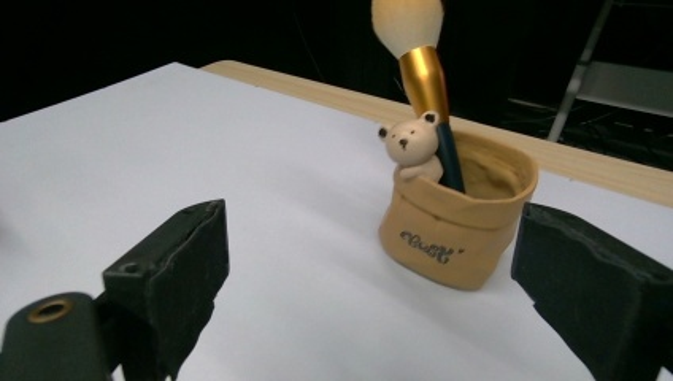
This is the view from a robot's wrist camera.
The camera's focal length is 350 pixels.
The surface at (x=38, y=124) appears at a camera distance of 429 millimetres.
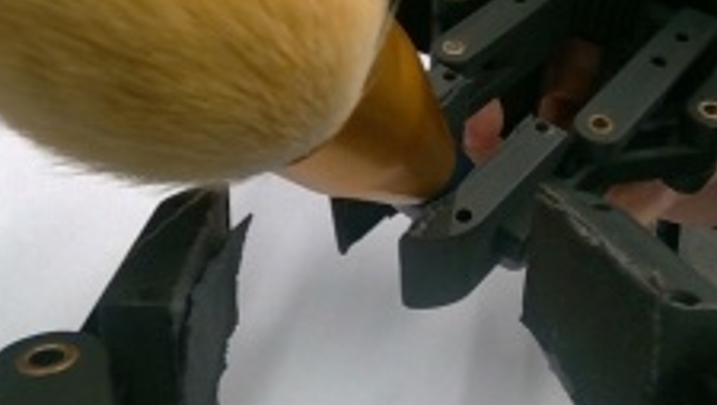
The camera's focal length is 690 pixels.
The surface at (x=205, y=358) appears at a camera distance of 81 millimetres.
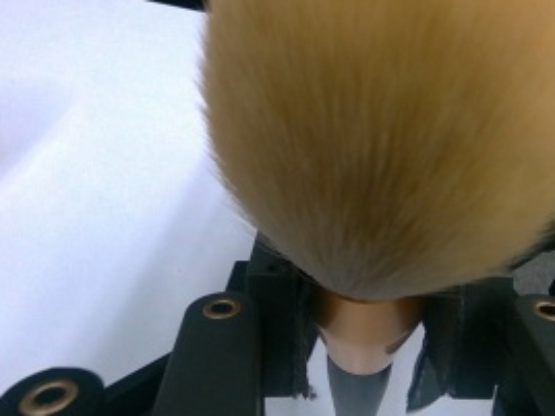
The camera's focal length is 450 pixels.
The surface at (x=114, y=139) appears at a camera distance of 320 millimetres.
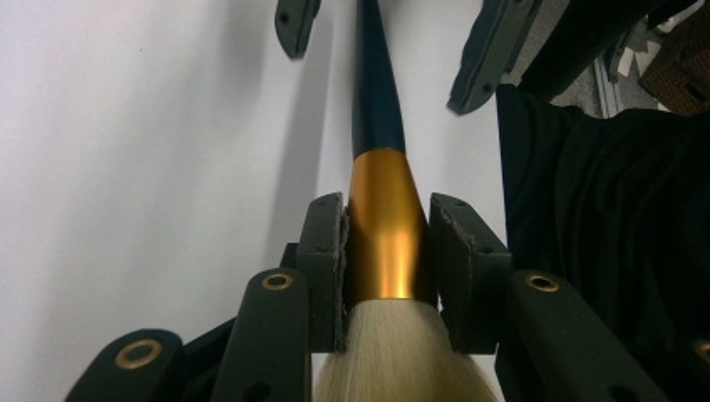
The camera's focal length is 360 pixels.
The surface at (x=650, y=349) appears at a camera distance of 253 millimetres.
